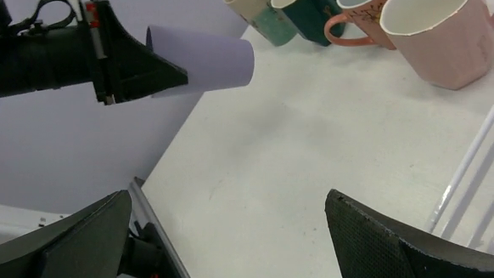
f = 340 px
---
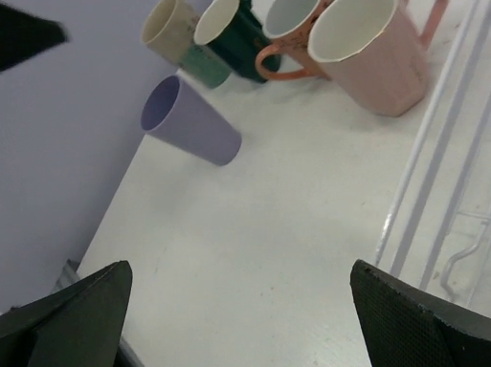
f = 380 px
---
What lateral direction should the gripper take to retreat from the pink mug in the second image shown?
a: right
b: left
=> b
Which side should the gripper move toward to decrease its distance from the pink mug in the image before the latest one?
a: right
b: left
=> a
